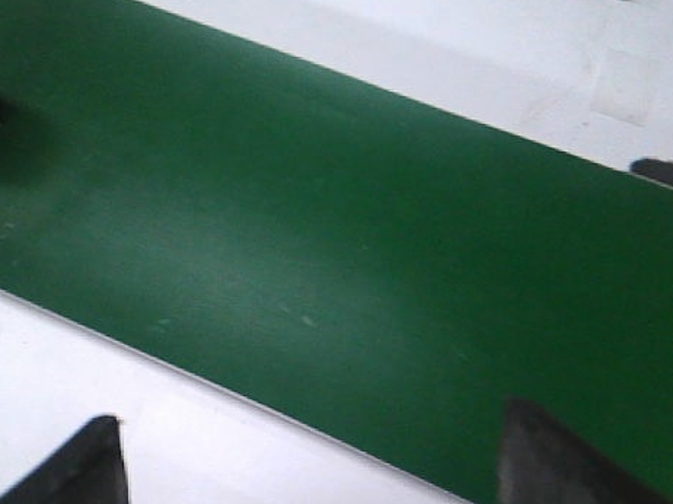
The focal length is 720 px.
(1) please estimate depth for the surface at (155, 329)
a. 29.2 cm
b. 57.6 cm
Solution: a
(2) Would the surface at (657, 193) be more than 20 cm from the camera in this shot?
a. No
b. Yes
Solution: b
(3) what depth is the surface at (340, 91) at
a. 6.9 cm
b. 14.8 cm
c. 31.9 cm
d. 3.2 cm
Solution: c
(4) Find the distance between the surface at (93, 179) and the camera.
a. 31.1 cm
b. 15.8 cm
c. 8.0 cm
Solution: a
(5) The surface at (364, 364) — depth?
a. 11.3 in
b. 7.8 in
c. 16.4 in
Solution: a
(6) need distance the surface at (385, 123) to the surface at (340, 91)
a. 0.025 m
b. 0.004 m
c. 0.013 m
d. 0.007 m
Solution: a
